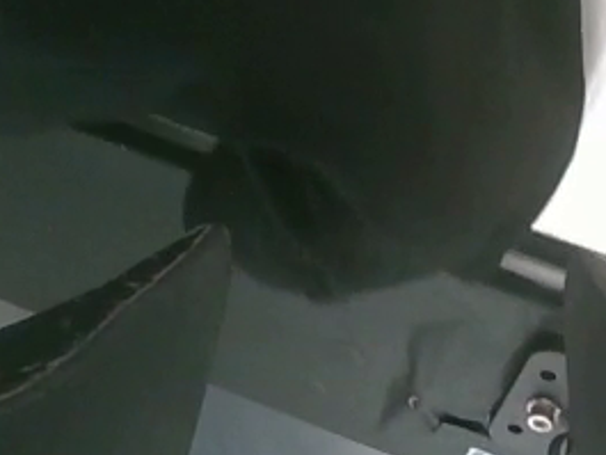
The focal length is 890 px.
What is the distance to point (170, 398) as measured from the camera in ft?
0.435

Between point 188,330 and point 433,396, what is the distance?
24.0 cm

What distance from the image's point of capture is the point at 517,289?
30.9 cm

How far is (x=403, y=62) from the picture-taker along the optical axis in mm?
197

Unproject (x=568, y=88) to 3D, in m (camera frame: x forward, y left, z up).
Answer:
(0.235, -0.072, 0.038)

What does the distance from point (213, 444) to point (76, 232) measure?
0.465 ft

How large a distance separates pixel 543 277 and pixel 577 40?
100 millimetres

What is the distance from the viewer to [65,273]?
38.7 centimetres

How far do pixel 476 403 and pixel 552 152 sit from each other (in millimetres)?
149

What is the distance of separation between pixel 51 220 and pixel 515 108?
21.6 cm

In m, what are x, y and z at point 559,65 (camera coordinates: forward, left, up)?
(0.229, -0.068, 0.043)

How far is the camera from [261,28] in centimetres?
19.8

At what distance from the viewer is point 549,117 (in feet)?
0.756

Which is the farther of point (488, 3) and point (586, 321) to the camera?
point (488, 3)

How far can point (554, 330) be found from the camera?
0.315 metres

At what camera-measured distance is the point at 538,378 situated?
328mm

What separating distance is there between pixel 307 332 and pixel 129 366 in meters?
0.251

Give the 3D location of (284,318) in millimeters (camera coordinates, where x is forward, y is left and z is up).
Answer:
(359, 7, -36)

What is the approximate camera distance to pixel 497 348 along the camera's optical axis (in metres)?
0.332
